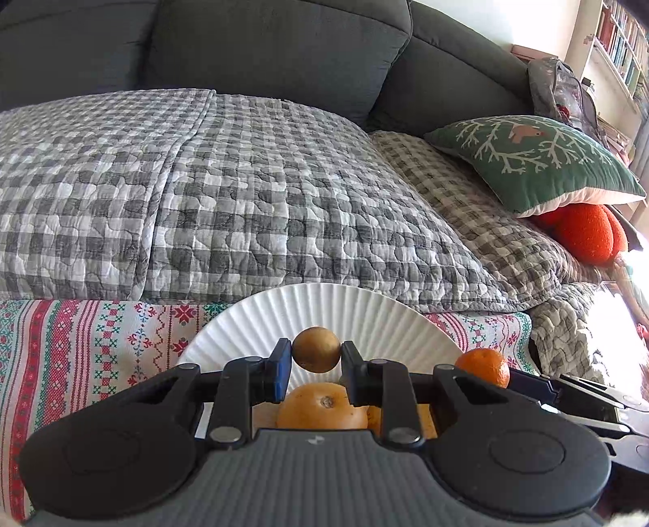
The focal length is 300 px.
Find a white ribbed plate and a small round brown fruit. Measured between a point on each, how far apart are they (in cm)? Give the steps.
White ribbed plate: pixel (325, 308), depth ≈ 21.3 cm
Small round brown fruit: pixel (316, 350), depth ≈ 14.3 cm
Gap in the image plane ≈ 1.4 cm
Depth gap = 21.3 - 14.3 = 7.0 cm
Total distance = √(gap in the image plane² + depth gap²) = √(1.4² + 7.0²) = 7.1 cm
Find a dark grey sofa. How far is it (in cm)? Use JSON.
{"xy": [276, 53], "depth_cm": 50.8}
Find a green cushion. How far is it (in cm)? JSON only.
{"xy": [536, 162], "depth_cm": 34.6}
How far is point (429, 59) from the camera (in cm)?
57.5
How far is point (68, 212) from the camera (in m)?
0.182
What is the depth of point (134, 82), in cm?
48.9
